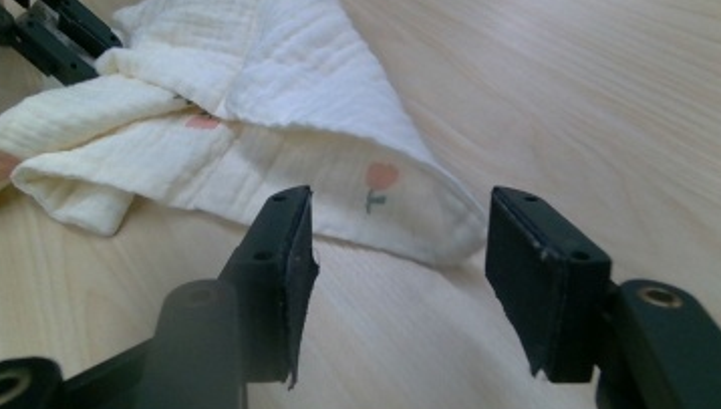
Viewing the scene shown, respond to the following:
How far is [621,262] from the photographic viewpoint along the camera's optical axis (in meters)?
0.149

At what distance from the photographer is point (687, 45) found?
20.4 centimetres

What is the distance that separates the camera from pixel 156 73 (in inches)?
8.55

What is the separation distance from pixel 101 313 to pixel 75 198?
0.060 metres

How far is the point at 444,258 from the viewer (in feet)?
0.524

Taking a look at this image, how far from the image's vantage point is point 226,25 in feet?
0.737

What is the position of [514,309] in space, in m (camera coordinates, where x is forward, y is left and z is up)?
(0.090, -0.031, -0.021)

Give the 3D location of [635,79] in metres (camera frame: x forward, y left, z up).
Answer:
(0.197, -0.126, 0.057)

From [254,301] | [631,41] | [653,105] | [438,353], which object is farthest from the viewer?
[631,41]

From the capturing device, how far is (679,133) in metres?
0.176

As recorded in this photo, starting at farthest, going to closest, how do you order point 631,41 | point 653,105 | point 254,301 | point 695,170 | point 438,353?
1. point 631,41
2. point 653,105
3. point 695,170
4. point 438,353
5. point 254,301

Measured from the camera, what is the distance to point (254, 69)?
0.660 feet

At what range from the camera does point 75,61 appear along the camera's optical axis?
0.735 ft

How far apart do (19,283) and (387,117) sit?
0.167 metres

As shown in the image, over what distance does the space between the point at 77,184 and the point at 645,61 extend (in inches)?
10.52

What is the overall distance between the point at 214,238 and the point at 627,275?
0.153 meters

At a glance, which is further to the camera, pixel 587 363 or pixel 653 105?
pixel 653 105

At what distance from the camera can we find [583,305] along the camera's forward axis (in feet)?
0.233

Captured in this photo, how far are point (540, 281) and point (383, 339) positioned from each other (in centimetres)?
8.0

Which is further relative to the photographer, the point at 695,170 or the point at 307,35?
the point at 307,35

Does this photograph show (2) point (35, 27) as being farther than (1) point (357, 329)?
Yes

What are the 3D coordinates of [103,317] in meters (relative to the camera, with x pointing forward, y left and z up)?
(0.167, 0.098, -0.043)

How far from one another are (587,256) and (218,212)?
152 mm
